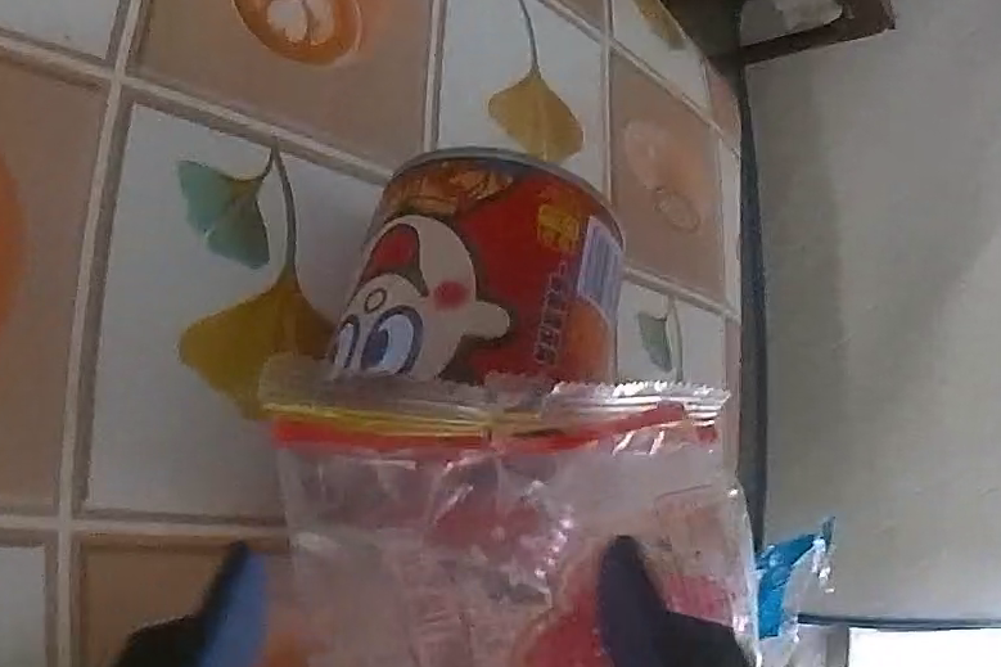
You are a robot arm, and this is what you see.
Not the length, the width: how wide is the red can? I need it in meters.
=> about 0.055 meters
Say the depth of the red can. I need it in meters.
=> about 0.151 meters
